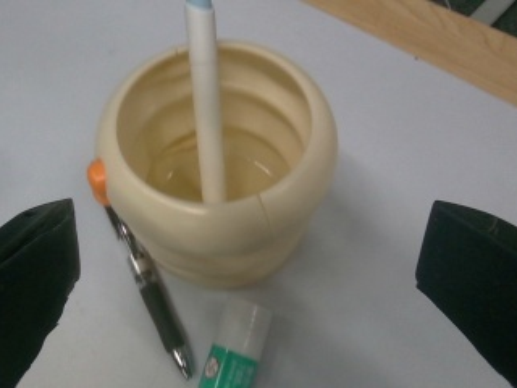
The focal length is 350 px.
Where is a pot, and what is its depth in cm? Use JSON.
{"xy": [128, 122], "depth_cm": 15.6}
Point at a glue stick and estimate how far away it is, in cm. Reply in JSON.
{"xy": [235, 356], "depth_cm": 17.0}
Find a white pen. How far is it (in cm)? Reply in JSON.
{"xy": [209, 104], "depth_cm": 15.5}
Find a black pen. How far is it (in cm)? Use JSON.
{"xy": [154, 296], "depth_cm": 19.9}
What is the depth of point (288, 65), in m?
0.151
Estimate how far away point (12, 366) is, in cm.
6.1
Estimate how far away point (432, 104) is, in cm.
25.5
